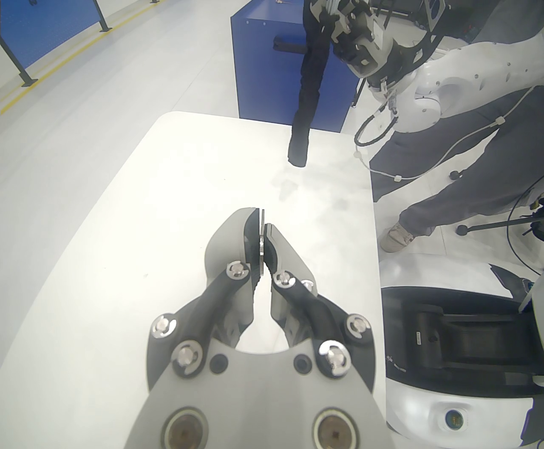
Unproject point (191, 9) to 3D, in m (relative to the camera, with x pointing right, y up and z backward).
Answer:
(-1.134, 3.346, -2.904)

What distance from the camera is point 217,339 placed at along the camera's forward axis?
0.235 feet

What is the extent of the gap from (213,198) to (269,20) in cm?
53.1

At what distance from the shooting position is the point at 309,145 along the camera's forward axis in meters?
0.536

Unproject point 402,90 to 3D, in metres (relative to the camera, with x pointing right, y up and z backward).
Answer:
(0.210, 0.205, -0.295)

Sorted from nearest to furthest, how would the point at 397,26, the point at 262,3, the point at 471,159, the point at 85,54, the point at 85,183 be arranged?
the point at 262,3
the point at 85,183
the point at 471,159
the point at 85,54
the point at 397,26

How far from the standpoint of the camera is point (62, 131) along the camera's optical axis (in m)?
1.499

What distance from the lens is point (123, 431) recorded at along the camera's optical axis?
25.0cm

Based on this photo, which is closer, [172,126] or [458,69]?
[458,69]

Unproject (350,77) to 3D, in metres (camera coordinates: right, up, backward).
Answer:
(0.261, 0.446, -0.595)

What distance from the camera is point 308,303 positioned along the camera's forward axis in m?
0.079

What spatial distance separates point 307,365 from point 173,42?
3295mm

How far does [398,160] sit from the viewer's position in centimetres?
72.6

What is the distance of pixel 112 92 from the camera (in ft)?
5.738

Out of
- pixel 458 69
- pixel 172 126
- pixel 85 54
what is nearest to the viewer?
pixel 458 69

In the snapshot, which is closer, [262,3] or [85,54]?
[262,3]

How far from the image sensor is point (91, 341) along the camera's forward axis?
0.991 ft

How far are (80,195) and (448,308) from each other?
76.12 inches

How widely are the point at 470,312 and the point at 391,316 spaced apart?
0.280 meters

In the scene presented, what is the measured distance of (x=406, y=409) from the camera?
20.25 inches

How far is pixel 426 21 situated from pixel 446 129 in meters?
0.483

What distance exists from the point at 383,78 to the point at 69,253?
2.024 ft

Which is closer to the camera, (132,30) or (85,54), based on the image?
(85,54)
